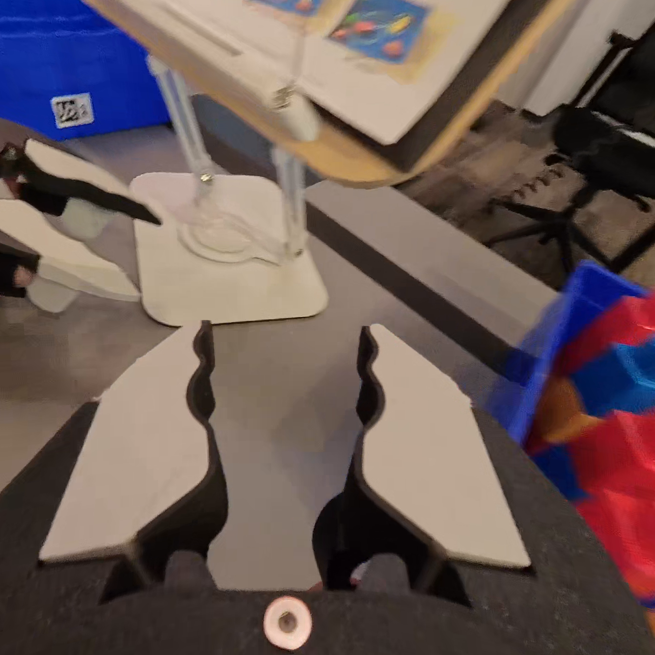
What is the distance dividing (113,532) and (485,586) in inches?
2.31

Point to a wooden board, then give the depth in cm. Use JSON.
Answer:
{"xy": [358, 167], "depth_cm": 21.6}

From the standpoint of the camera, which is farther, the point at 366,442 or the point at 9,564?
the point at 366,442

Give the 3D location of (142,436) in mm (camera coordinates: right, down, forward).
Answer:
(-39, 24, 75)

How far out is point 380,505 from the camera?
0.219 feet

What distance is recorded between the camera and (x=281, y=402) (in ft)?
0.953

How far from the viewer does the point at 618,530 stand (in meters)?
0.167

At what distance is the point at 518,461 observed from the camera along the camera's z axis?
0.261 feet

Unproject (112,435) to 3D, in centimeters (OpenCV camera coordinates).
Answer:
(-4.5, 2.3, 7.4)

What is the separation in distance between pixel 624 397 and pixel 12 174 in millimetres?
399

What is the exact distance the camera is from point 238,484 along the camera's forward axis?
239 millimetres

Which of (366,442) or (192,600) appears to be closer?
(192,600)

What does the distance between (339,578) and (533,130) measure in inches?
152.81

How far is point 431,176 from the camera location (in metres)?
2.362

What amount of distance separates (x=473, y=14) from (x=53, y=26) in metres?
0.582

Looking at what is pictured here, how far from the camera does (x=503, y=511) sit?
69 millimetres

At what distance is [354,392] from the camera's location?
317 millimetres
